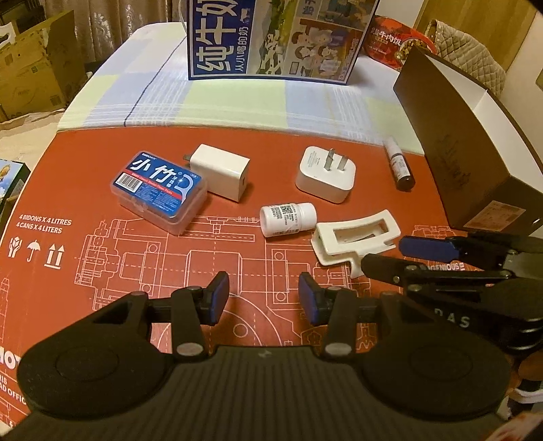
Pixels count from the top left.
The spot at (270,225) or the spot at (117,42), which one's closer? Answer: The spot at (270,225), by the look of it.
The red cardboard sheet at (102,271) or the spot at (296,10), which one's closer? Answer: The red cardboard sheet at (102,271), by the look of it.
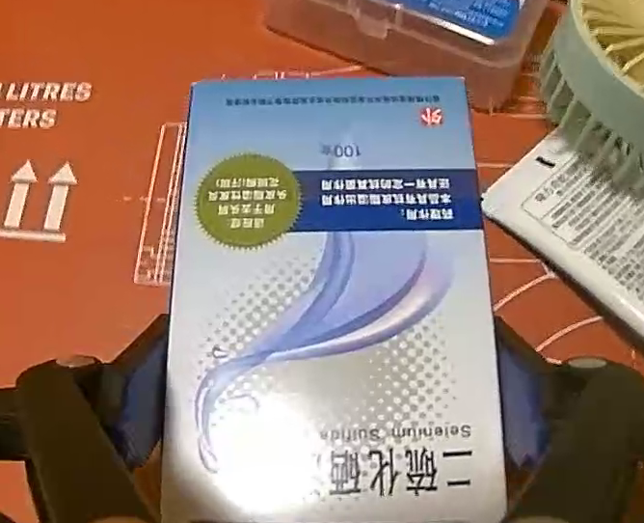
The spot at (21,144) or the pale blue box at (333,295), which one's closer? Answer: The pale blue box at (333,295), by the look of it.
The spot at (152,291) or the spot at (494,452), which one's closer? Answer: The spot at (494,452), by the look of it.
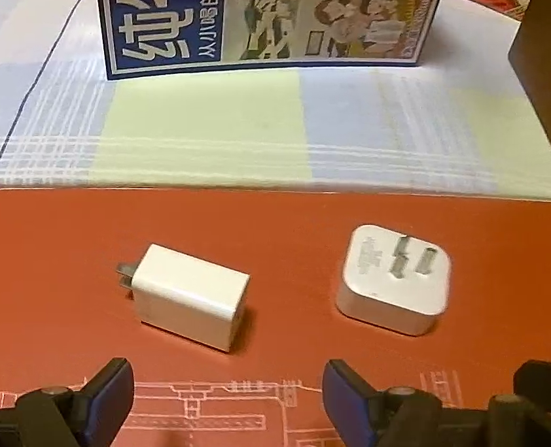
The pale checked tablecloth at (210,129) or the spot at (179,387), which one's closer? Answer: The spot at (179,387), by the look of it.
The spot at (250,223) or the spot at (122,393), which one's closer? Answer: The spot at (122,393), by the look of it.
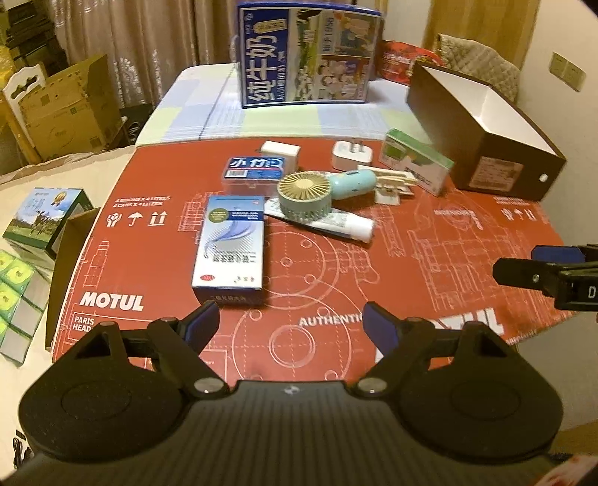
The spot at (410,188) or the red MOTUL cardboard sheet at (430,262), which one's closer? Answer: The red MOTUL cardboard sheet at (430,262), by the look of it.
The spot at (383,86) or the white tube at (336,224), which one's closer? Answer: The white tube at (336,224), by the look of it.
